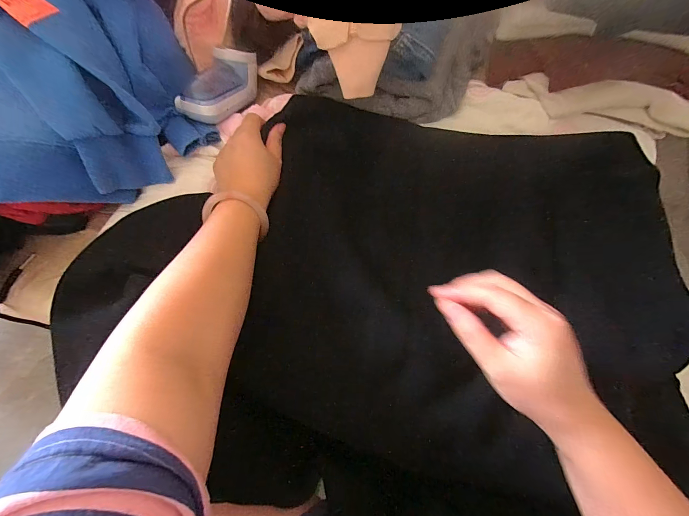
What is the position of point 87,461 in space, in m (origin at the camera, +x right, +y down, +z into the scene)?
(-0.122, 0.097, 0.146)

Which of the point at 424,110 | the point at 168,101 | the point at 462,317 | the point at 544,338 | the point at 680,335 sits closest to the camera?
the point at 544,338

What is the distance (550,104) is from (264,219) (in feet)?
1.281

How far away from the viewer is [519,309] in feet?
0.713

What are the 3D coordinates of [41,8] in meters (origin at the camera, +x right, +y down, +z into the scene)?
(-0.276, -0.228, 0.279)

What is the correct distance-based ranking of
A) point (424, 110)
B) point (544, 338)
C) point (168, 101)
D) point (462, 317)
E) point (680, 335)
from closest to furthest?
point (544, 338), point (462, 317), point (680, 335), point (168, 101), point (424, 110)

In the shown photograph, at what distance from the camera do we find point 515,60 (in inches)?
15.79

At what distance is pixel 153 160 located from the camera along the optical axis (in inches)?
14.27

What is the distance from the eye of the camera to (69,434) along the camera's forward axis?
0.517 ft

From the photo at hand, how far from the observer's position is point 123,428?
16.2 cm

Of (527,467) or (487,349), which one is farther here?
(527,467)

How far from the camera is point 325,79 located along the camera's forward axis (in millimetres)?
410

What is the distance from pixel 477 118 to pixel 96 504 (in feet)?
1.686

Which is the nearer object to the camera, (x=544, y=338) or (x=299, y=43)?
(x=544, y=338)

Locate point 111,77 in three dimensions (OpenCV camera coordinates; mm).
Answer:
(-246, -190, 323)

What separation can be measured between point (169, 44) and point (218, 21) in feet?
0.315

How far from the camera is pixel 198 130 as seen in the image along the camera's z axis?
0.387m

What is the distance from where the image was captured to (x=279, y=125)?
1.303ft

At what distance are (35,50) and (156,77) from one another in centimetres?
10.6

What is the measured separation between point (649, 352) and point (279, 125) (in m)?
0.504

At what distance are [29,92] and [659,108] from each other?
0.689 meters

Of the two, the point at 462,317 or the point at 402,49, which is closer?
the point at 462,317

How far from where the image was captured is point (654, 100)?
377 millimetres
